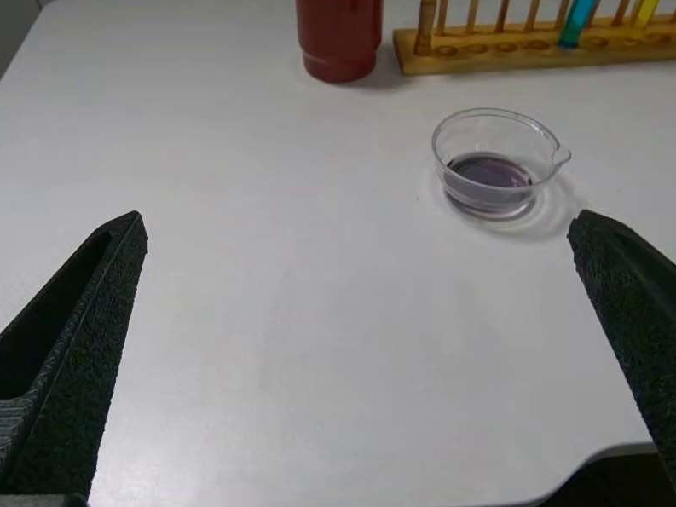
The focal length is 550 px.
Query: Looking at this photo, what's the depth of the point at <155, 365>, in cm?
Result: 32.2cm
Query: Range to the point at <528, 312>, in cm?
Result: 34.3cm
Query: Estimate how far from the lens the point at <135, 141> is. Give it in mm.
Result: 458mm
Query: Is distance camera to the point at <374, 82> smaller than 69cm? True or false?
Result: true
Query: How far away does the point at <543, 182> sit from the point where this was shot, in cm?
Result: 38.6cm
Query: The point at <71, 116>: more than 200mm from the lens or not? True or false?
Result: true
